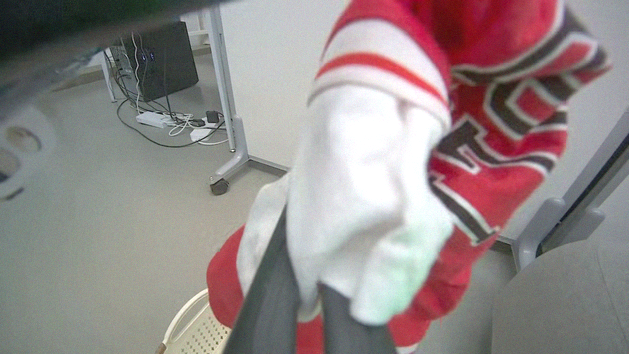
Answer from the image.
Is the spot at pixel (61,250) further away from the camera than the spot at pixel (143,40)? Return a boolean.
False
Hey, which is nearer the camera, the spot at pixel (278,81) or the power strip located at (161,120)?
The spot at pixel (278,81)
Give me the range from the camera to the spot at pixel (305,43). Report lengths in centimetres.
~61.9 centimetres
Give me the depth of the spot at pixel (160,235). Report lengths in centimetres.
~72.7 centimetres
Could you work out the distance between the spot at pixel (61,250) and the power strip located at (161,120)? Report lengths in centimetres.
~87.0 centimetres
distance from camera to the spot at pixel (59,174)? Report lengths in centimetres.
~97.0 centimetres
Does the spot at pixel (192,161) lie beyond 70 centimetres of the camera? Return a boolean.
True
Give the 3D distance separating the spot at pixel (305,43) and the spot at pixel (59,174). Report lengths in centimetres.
~116.3 centimetres
